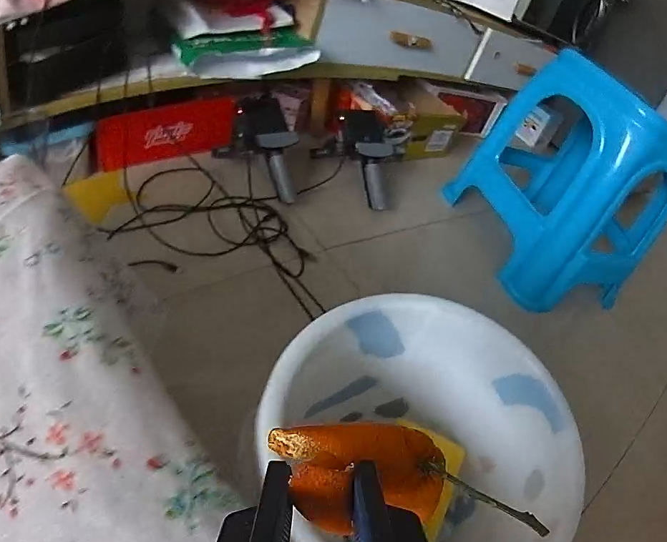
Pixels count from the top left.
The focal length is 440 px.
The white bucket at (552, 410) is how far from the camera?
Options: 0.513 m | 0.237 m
0.237 m
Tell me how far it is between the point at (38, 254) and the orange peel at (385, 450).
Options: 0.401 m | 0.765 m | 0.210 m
0.210 m
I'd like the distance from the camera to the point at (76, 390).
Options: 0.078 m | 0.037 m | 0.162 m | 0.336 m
0.162 m
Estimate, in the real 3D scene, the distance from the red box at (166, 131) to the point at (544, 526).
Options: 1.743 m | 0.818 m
0.818 m
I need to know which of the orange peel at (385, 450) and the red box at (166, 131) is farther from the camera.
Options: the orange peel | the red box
the red box
